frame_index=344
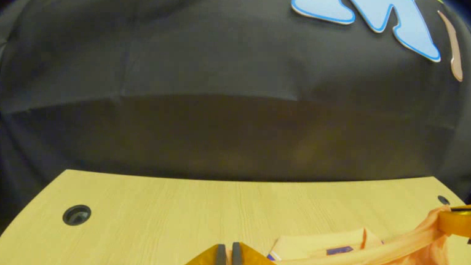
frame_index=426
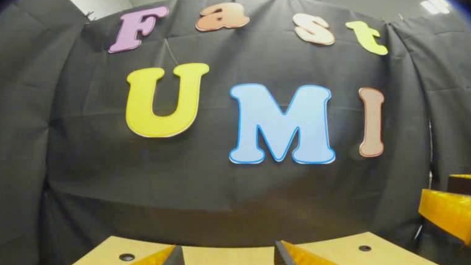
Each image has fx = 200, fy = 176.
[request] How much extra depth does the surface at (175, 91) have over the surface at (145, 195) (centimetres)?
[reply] around 10.2 cm
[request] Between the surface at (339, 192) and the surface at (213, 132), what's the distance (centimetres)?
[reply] around 56.5 cm
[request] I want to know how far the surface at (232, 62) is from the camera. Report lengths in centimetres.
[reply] around 78.2 cm
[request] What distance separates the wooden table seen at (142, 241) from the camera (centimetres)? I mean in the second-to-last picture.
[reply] around 20.5 cm
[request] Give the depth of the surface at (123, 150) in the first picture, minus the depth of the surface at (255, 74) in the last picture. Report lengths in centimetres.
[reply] -41.6 cm
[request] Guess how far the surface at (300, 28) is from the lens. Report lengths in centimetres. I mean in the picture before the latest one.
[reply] around 28.7 cm
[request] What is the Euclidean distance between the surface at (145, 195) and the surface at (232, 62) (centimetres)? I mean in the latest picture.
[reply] around 69.4 cm
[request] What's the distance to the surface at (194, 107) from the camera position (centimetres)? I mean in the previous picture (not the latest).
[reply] around 32.8 cm
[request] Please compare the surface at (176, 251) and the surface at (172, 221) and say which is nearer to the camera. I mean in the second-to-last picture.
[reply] the surface at (176, 251)
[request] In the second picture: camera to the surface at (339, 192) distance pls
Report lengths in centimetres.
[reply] around 67.9 cm
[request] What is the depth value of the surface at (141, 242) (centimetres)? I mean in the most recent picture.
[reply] around 58.6 cm
